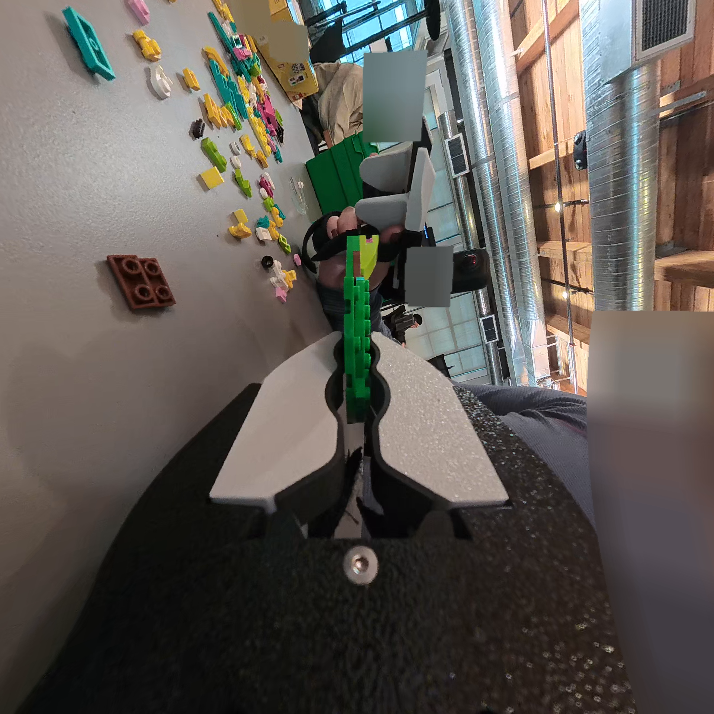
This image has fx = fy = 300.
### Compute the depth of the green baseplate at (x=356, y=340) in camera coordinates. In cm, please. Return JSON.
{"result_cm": 10.5}

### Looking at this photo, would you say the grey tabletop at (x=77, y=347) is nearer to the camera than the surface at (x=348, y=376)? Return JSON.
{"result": true}

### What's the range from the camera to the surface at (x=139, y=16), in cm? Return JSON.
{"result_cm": 14.2}

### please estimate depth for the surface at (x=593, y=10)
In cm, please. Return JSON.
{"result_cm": 198.1}

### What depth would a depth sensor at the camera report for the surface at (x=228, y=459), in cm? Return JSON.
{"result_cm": 7.1}

